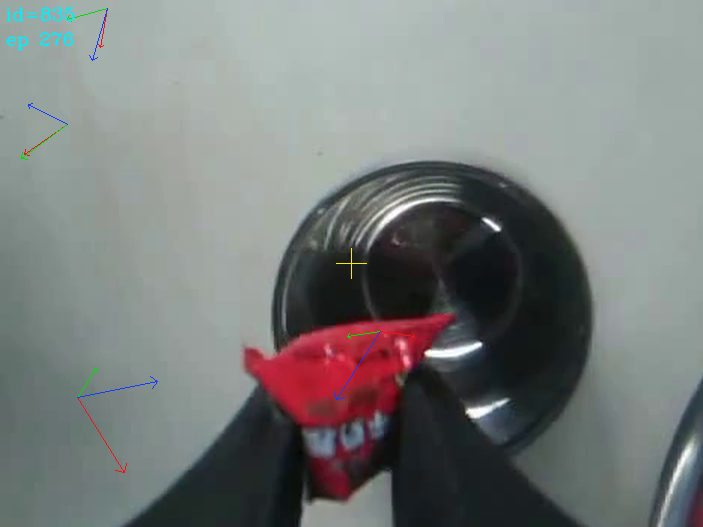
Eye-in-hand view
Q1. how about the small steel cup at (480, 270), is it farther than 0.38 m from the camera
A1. no

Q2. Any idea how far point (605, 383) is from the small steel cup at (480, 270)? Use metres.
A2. ~0.050 m

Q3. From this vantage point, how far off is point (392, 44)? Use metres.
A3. About 0.223 m.

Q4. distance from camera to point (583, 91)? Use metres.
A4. That's 0.215 m.

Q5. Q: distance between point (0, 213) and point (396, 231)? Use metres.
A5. approx 0.135 m

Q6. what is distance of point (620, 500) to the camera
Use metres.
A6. The depth is 0.226 m.

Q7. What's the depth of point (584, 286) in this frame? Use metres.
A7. It's roughly 0.220 m from the lens.

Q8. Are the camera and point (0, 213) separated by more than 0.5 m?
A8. no

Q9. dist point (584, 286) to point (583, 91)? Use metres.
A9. Looks like 0.058 m.

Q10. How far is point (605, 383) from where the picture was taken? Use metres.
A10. About 0.223 m.

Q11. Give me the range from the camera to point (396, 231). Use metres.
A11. Approximately 0.226 m.

